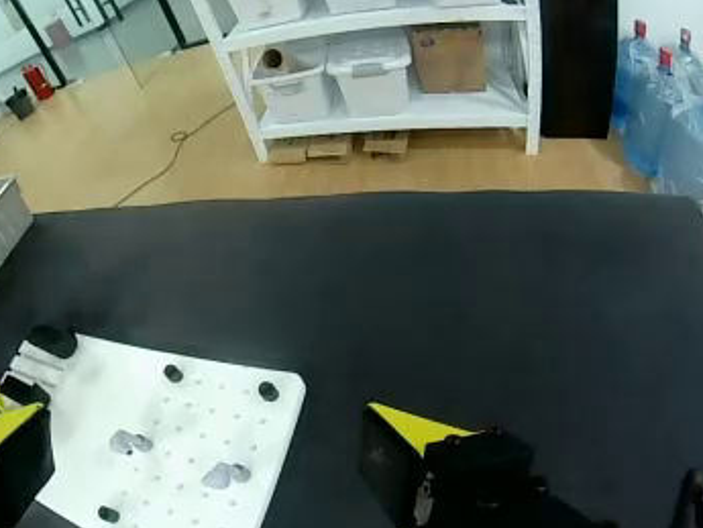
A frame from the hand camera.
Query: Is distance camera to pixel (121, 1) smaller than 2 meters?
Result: No.
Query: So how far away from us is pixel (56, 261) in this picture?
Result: 0.43 meters.
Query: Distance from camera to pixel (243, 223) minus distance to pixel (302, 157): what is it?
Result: -1.35 meters.
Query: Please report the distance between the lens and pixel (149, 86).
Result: 2.79 meters.
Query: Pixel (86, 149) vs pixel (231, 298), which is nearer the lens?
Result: Pixel (231, 298).
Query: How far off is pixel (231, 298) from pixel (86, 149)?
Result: 2.63 meters.
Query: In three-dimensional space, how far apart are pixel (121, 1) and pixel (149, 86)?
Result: 1.00 meters.
